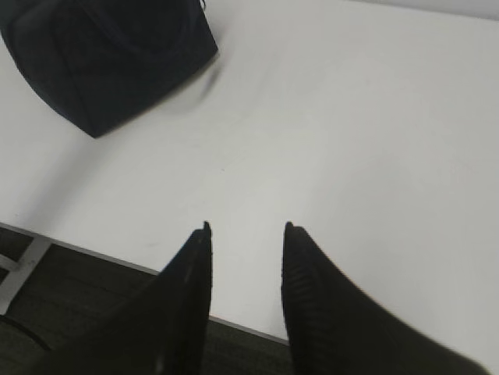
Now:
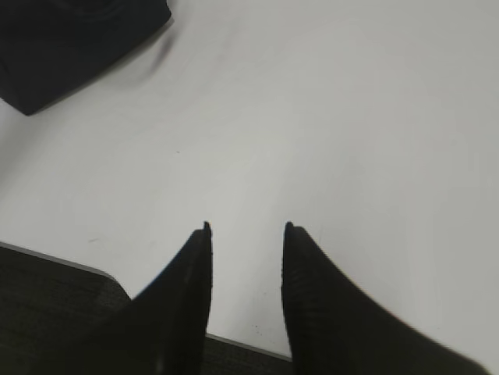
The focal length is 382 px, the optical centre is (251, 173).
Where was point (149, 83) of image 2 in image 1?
[198, 110]
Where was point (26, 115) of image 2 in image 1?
[94, 138]
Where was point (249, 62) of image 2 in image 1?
[288, 90]
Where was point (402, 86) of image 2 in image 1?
[433, 112]
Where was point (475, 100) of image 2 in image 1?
out of view
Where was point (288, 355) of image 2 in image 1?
hidden
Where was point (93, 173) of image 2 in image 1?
[150, 189]
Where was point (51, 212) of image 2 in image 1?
[115, 222]
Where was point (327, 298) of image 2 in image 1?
on the gripper
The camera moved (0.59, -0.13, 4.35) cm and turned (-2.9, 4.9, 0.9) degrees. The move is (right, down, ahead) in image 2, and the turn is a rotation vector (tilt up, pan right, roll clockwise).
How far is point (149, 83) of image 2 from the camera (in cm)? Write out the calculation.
Same point in image 1: (198, 110)
Lens distortion: small
Corrected for the turn = (198, 110) rotated by (2.9, -4.9, -0.9) degrees = (162, 90)
Disparity in x = 162 - 149 = 13 px
Pixels from centre = 162 - 251 = -89 px
Depth = (focal length · move right - pixels from centre · move ahead) / disparity = (382 · 0.59 - (-89) · 4.35) / 13 = (225.38 - (-387.15)) / 13 = 612.53 / 13 = 47.1 cm
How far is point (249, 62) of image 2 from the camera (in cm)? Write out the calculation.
Same point in image 1: (288, 90)
Lens distortion: small
Corrected for the turn = (288, 90) rotated by (2.9, -4.9, -0.9) degrees = (254, 70)
Disparity in y = 70 - 62 = 8 px, too small to triangulate
Depth ≈ 50.6 cm
